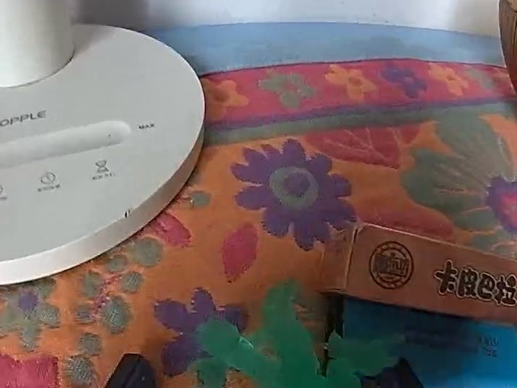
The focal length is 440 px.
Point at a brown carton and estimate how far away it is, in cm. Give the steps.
Position in the image: (440, 272)
Edge pixels: (420, 310), (433, 238)
Size in the image = sqrt((433 - 420)^2 + (310 - 238)^2) = 73 px
Real size ≈ 1.9 cm
Distance = focal length * real size / size in the image = 440 * 1.9 / 73 = 11.5 cm
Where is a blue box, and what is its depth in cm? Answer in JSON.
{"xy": [447, 352], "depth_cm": 12.6}
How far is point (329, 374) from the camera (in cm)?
12.0
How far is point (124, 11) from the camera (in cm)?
24.5
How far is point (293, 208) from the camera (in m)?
0.17
